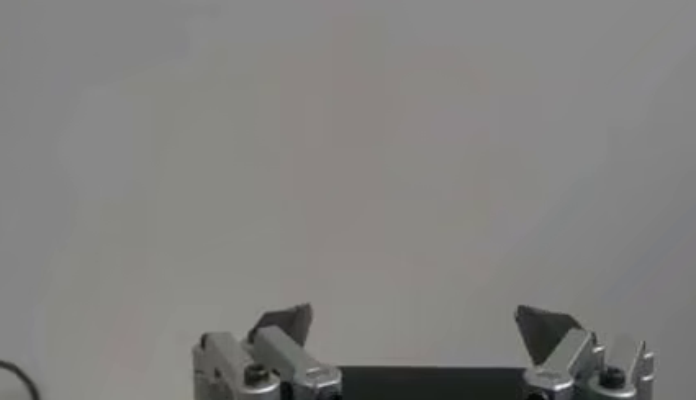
Prompt: How far apart are pixel (7, 192) and pixel (346, 286) in real space, point to point (cm)? Round it. Leave out the unit.
Response: 40

Prompt: Depth-wise, how much farther is pixel (63, 228) than pixel (416, 313) (cm)? Round it. Leave out the unit.
Response: 10

Prompt: How far into the scene is pixel (241, 299), counting from the camera (cm)? Round it. Leave out the unit.
Response: 55

Prompt: Tell me how far into the scene pixel (35, 336) sits, measured from the camera. (Unit: cm) Round it. Leave out the unit.
Response: 61

Prompt: how far is pixel (63, 228) from pixel (35, 336) in real life
(Unit: cm) Round it. Leave out the unit.
Response: 12

Prompt: Depth estimate for pixel (230, 22), please. (Unit: cm) Round it. Leave out the unit.
Response: 54

